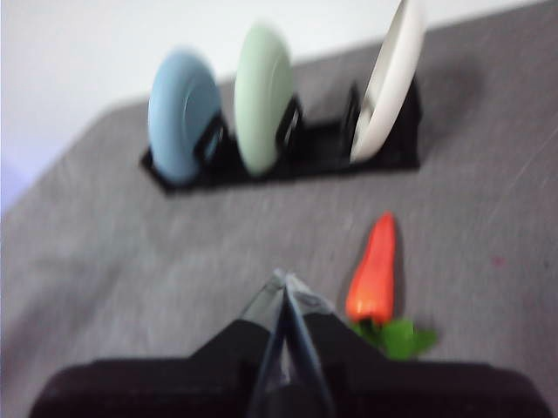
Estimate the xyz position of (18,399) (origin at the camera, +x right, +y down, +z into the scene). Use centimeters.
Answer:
(-31.3, 22.5, 45.8)

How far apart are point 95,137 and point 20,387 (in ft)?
2.061

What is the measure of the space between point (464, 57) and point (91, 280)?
2.082 ft

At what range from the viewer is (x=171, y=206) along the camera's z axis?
616 millimetres

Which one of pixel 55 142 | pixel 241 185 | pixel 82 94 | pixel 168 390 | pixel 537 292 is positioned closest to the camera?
pixel 168 390

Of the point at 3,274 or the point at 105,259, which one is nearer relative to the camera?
the point at 105,259

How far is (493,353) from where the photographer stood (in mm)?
311

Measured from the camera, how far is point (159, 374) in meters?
0.055

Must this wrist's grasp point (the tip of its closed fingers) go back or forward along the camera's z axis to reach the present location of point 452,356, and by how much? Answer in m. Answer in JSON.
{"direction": "forward", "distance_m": 0.187}

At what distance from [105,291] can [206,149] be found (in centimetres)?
24.2

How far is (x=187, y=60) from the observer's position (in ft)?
1.660

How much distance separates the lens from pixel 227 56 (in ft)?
2.820

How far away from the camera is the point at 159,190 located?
66.6 cm

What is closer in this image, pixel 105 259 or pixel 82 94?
pixel 105 259

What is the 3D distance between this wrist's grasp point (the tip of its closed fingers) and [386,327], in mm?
227

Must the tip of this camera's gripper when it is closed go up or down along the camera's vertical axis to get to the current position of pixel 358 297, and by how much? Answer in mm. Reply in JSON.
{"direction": "down", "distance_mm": 53}

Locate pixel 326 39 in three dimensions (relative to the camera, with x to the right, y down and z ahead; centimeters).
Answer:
(8.0, -33.2, 77.8)

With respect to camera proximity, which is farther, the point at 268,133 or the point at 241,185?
the point at 241,185

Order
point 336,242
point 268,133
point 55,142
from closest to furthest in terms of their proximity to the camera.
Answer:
point 336,242
point 268,133
point 55,142

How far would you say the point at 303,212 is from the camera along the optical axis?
1.633ft

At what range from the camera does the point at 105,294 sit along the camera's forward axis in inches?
20.87

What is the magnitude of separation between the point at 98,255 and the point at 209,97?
29.2 cm

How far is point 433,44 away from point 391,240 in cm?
41.5

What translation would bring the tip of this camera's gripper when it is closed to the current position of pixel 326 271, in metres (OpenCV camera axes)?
(0.044, 0.043, 0.291)

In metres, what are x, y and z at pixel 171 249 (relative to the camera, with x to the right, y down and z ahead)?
(-0.158, 0.058, 0.544)

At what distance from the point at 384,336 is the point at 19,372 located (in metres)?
0.454

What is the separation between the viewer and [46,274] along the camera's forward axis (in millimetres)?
616
